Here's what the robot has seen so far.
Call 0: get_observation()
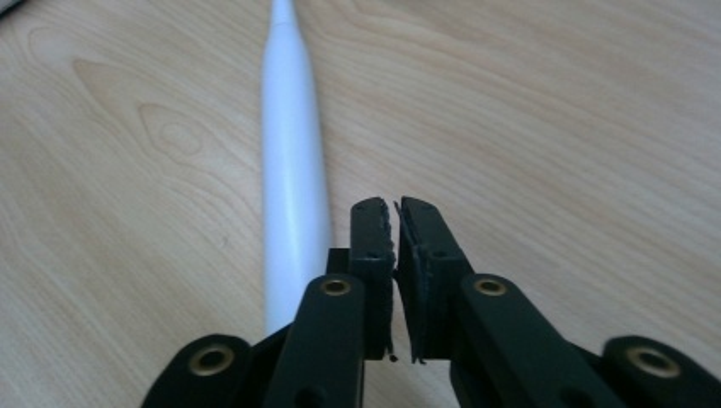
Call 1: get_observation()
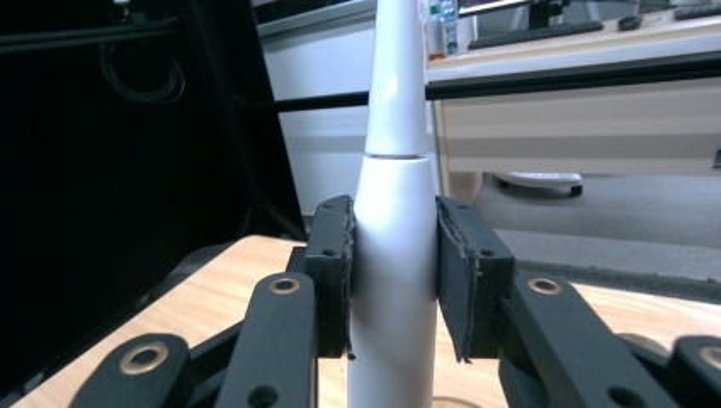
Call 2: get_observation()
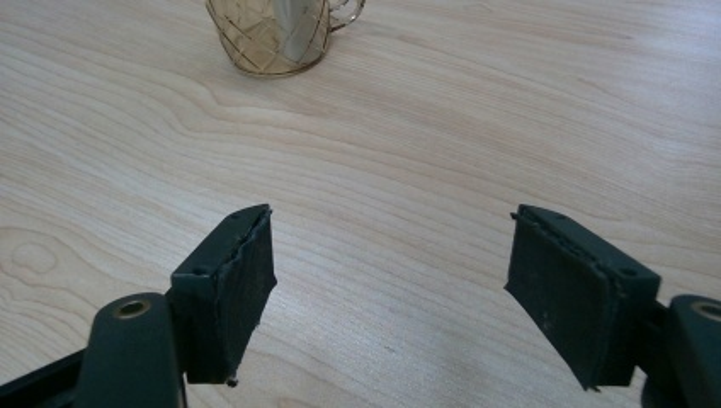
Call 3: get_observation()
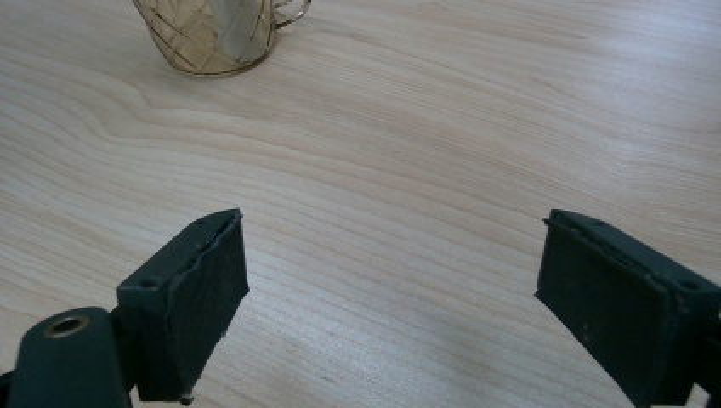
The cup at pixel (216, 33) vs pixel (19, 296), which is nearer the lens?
pixel (19, 296)
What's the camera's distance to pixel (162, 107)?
~20.0 centimetres
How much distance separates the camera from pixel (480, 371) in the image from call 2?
~13.4 centimetres
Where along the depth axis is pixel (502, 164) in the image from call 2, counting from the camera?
~18.7 centimetres
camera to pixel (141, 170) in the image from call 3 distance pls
~17.5 centimetres
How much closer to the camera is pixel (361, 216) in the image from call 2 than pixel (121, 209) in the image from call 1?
104.0 centimetres
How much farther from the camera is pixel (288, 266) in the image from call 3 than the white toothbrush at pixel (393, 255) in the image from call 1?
5.5 centimetres
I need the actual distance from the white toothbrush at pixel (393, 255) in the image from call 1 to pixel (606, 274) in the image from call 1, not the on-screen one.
~135.3 centimetres
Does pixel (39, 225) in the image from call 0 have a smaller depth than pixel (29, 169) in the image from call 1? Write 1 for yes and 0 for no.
1
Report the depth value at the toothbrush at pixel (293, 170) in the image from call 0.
~14.8 centimetres
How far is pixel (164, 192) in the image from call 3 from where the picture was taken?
~16.8 centimetres
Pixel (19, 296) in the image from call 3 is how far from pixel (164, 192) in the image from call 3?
~6.3 centimetres
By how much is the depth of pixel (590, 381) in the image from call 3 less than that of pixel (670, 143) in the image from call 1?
92.6 centimetres
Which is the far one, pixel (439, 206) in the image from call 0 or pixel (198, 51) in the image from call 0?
pixel (198, 51) in the image from call 0
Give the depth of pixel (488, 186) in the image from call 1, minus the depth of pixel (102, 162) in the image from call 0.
171.4 centimetres
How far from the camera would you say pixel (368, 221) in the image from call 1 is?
~9.4 centimetres
